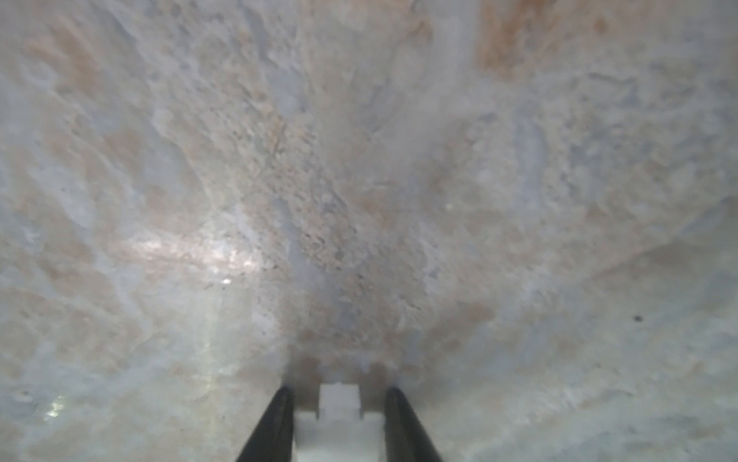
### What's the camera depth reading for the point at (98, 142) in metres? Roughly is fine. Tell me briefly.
Approximately 0.06 m.

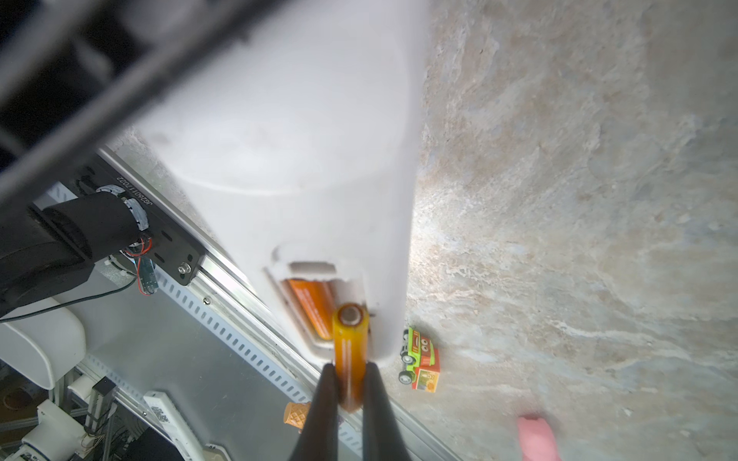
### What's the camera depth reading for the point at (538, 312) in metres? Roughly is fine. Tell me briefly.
Approximately 0.21 m.

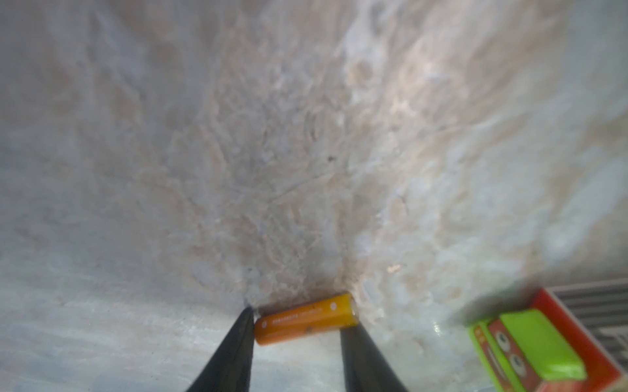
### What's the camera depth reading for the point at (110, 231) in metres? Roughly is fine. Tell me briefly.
Approximately 0.07 m.

